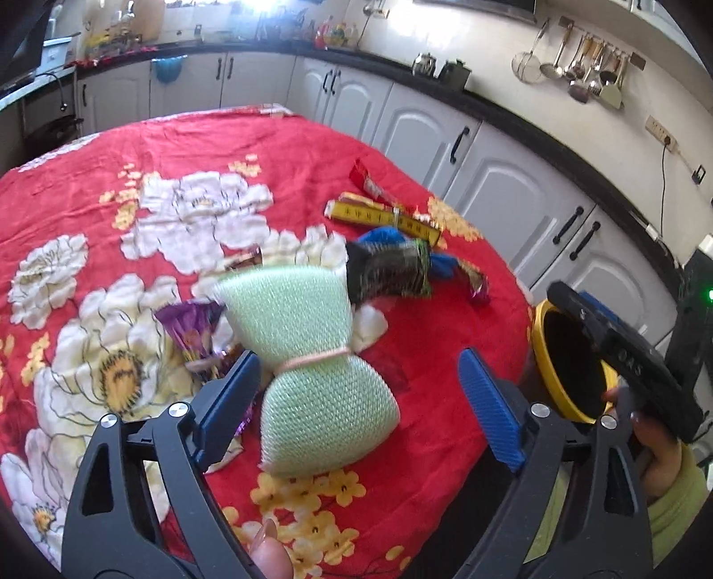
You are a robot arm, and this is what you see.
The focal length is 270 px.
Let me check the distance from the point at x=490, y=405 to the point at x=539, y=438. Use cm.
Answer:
2.7 centimeters
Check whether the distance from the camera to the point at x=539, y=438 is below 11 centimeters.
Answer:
Yes
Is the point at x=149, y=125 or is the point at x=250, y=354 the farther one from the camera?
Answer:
The point at x=149, y=125
